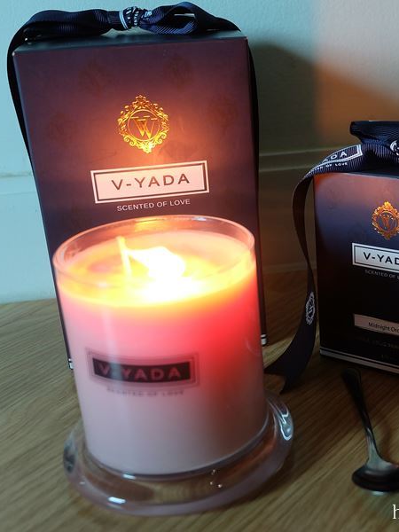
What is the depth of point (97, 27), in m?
0.39
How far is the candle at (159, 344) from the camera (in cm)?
32.9
